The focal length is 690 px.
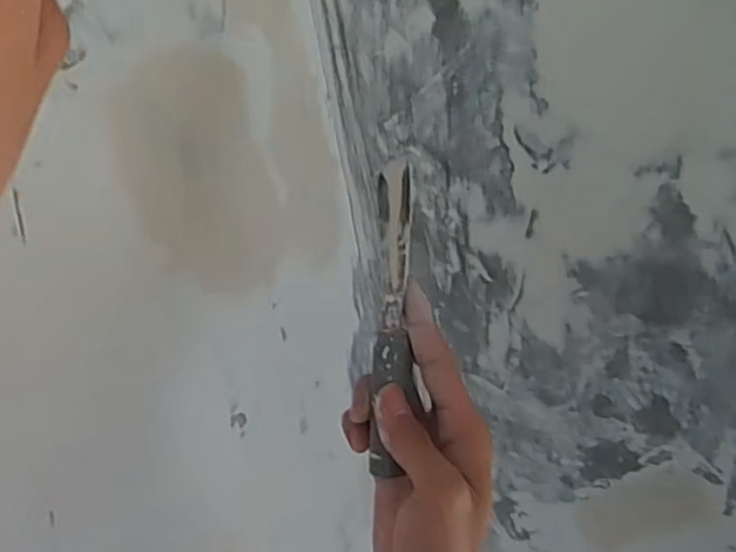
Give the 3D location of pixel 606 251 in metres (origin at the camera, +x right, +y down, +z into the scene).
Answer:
(0.155, -0.016, 0.434)

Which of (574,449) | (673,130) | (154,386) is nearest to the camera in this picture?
(673,130)

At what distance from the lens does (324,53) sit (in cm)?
46.0

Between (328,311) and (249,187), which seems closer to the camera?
(249,187)

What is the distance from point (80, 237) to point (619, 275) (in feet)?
1.034

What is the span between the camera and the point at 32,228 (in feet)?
1.115

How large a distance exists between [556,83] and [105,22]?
0.233 meters

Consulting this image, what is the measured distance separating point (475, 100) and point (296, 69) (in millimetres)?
117

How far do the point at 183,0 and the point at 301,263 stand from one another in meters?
0.196

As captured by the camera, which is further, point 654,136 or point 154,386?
point 154,386

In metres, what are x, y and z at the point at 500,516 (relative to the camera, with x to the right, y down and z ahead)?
(0.136, 0.246, 0.697)

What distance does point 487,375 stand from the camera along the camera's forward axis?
57.4 cm

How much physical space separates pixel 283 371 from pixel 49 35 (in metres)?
0.361

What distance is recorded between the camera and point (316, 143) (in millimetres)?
482

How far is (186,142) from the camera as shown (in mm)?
397

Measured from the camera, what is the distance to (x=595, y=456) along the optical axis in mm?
563

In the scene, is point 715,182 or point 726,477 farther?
point 726,477

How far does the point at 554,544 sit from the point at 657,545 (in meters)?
0.116

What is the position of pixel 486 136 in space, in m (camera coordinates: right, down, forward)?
(0.076, -0.089, 0.434)

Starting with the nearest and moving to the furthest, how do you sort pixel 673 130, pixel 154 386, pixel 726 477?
pixel 673 130 < pixel 154 386 < pixel 726 477

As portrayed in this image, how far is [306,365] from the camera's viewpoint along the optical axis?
1.814ft

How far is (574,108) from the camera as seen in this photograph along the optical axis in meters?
0.386

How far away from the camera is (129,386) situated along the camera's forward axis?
0.415 metres
